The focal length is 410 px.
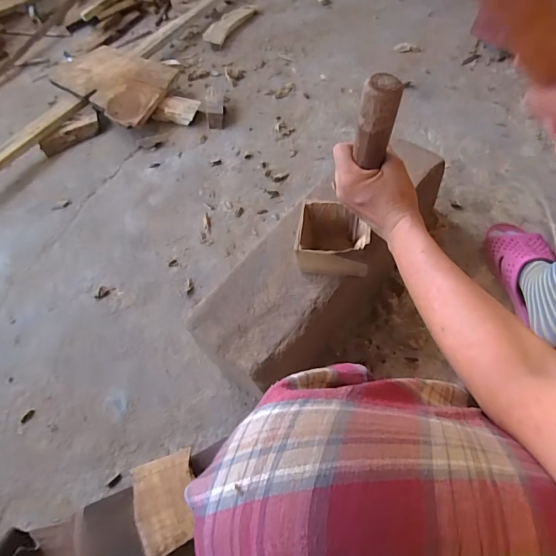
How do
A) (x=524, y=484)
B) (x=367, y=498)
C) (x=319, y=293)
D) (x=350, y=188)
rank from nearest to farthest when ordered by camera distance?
1. (x=367, y=498)
2. (x=524, y=484)
3. (x=350, y=188)
4. (x=319, y=293)

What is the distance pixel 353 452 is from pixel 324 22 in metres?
1.307

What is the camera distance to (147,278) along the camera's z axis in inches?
31.56

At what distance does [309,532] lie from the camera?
0.156 metres

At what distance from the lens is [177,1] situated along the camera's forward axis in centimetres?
138.5

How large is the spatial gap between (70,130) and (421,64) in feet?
2.999

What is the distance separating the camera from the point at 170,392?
0.687 metres

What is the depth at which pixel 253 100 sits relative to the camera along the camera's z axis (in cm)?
102.7

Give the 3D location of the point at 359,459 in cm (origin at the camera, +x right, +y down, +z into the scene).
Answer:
(3.5, 7.4, 17.0)

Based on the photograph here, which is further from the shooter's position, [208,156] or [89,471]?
[208,156]

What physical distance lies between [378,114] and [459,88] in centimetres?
76.4

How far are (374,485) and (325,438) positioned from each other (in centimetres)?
2.6

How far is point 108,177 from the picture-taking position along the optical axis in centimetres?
96.3

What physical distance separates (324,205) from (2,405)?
1.970 ft

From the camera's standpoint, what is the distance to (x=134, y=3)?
1417 mm

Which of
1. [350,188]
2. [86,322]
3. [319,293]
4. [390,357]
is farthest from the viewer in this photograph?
[86,322]

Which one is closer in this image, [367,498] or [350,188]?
[367,498]

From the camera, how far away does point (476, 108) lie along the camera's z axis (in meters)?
0.887

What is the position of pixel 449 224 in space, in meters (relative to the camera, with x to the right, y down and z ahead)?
(0.332, -0.105, 0.744)

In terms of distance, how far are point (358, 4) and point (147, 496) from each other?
4.455 ft

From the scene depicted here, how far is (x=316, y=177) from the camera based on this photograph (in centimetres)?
86.2

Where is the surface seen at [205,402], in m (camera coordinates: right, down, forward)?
(-0.105, 0.189, 0.667)

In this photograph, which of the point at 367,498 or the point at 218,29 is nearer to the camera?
the point at 367,498
